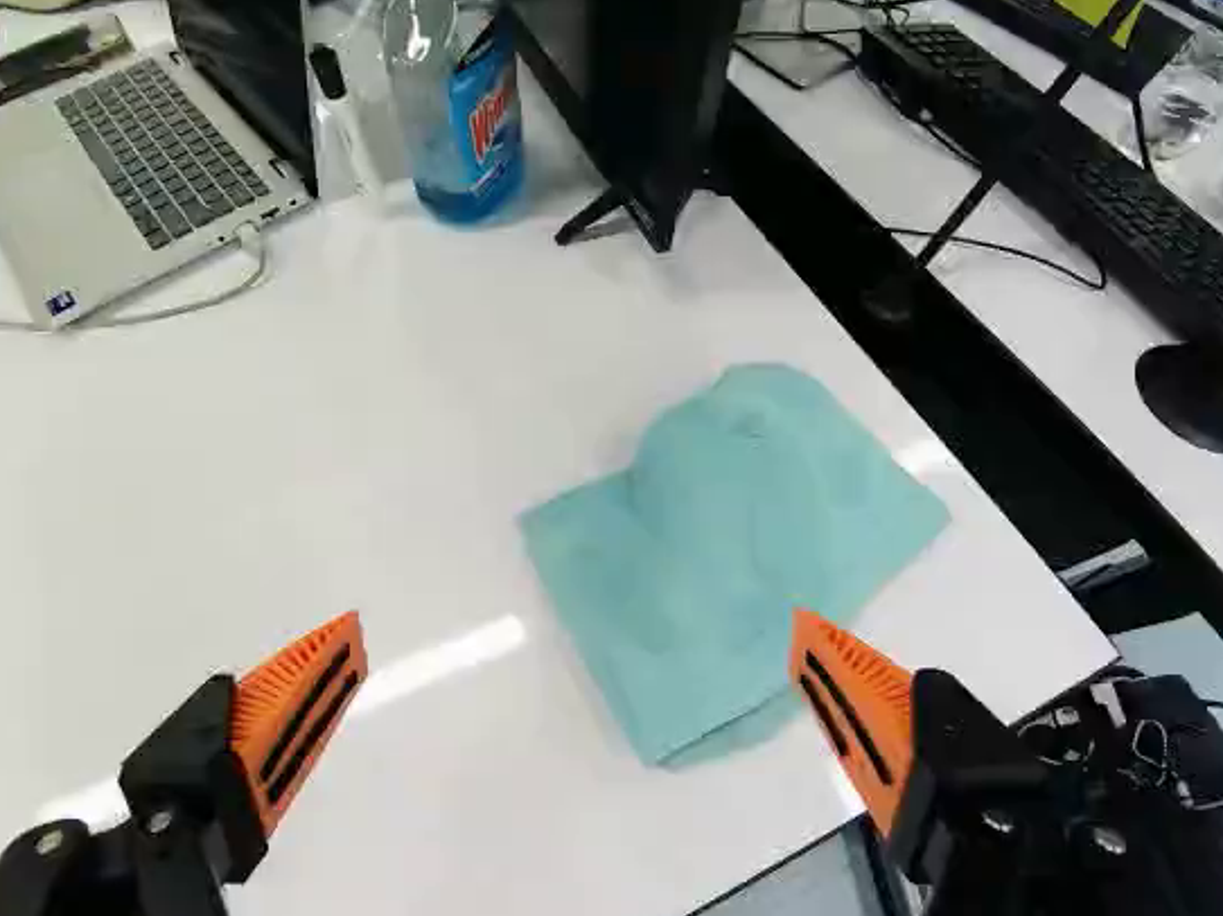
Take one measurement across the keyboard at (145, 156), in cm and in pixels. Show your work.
True size ≈ 10.4 cm
Edge pixels: (106, 184), (203, 118)
Size in the image = √((203 - 106)² + (184 - 118)²) = 117 px
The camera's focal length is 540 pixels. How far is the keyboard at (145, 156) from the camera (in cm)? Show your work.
Depth = focal length · true size / size in the image = 540 · 10.4 / 117 = 48.0 cm
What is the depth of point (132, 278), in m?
0.402
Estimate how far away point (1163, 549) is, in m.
0.334
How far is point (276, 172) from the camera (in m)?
0.449
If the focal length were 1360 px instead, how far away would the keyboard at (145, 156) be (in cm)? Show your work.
Depth = focal length · true size / size in the image = 1360 · 10.4 / 117 = 120.9 cm
